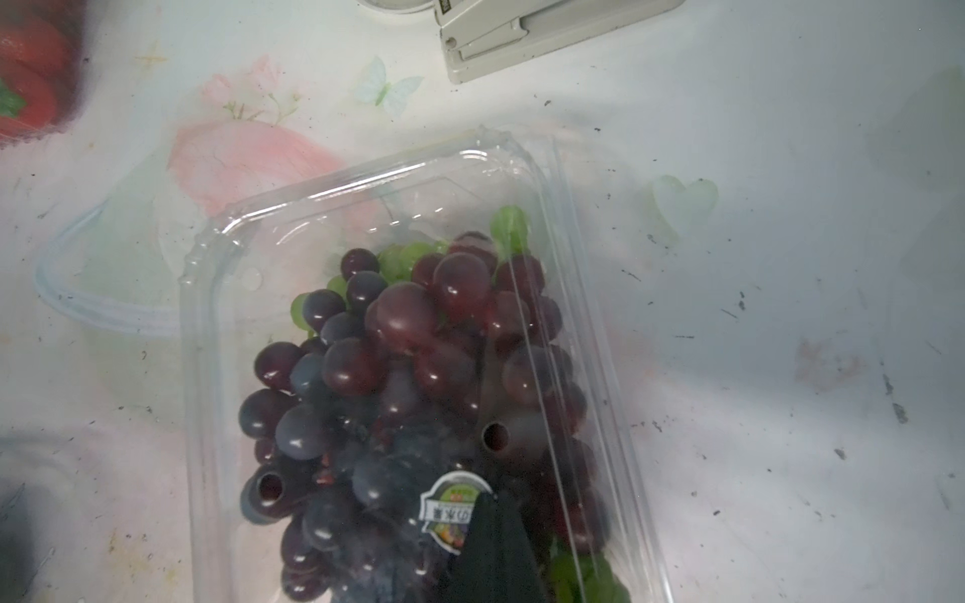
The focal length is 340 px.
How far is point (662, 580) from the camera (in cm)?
16.4
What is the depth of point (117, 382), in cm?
22.0
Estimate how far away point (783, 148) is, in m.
0.186
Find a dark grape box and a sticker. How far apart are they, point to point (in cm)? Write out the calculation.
Dark grape box: pixel (403, 396), depth ≈ 11.5 cm
Sticker: pixel (457, 488), depth ≈ 9.9 cm
Offset in the image plane ≈ 2.9 cm
Depth offset = 11.5 − 9.9 = 1.6 cm
Distance = √(offset in the image plane² + depth offset²) = √(2.9² + 1.6²) = 3.3 cm
